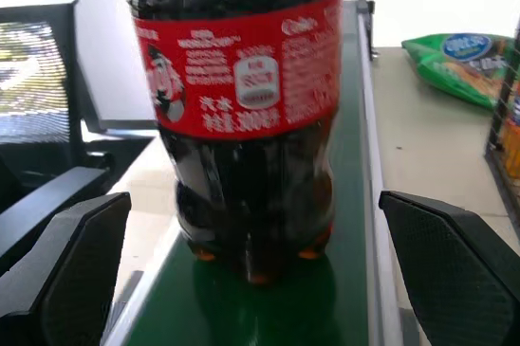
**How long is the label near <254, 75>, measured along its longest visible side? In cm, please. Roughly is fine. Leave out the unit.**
6

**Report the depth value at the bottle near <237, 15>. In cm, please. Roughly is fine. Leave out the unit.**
9

